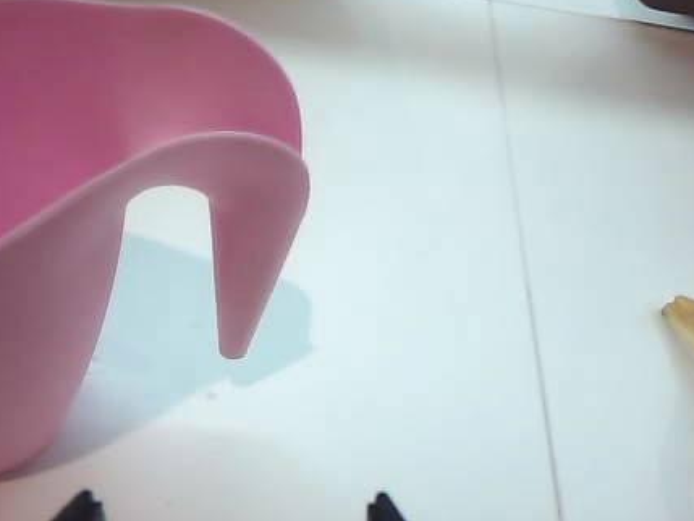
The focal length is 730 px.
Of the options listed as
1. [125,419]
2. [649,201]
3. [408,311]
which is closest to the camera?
[125,419]

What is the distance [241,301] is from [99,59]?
9.9 cm

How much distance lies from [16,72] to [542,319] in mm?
317

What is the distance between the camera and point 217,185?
0.700 feet

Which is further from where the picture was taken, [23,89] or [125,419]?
[125,419]

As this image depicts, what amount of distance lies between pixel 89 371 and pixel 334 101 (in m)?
0.257

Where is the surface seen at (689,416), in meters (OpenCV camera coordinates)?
(0.189, 0.086, 0.421)

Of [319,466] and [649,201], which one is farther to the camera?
[649,201]

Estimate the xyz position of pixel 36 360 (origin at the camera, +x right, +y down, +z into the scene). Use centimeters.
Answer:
(-10.2, 3.3, 23.8)

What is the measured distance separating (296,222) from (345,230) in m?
0.214

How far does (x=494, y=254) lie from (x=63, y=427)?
10.53 inches

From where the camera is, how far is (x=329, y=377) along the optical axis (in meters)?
0.392

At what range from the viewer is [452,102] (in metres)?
0.541

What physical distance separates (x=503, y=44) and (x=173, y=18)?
42.2 cm

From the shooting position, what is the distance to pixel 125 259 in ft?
1.346

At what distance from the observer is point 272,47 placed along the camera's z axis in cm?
54.1

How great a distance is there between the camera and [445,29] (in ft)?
1.942

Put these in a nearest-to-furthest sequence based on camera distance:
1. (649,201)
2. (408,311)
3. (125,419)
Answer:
(125,419), (408,311), (649,201)

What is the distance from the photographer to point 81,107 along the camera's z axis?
247mm

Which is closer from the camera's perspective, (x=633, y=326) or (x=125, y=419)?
(x=125, y=419)

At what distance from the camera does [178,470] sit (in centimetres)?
34.9

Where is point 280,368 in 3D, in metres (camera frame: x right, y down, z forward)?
(-0.035, 0.057, 0.390)

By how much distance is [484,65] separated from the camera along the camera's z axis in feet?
1.882
